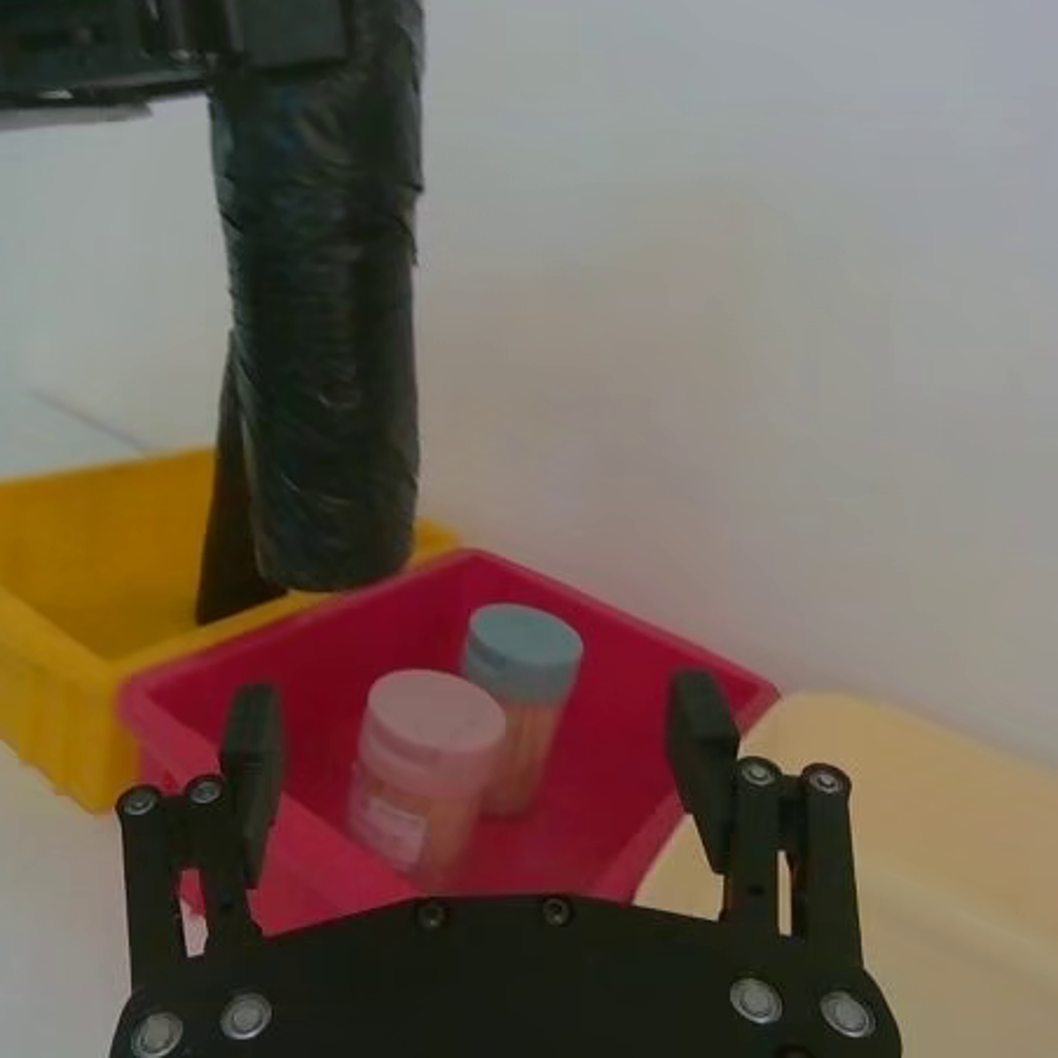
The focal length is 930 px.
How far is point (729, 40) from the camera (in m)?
0.450
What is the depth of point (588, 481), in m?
0.530
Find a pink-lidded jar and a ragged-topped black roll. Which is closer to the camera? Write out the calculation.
Pink-lidded jar: pixel (434, 729), depth: about 31.6 cm
Ragged-topped black roll: pixel (314, 146), depth: about 18.6 cm
Comparison: 18.6 < 31.6
Answer: ragged-topped black roll
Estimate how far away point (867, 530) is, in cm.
45.0
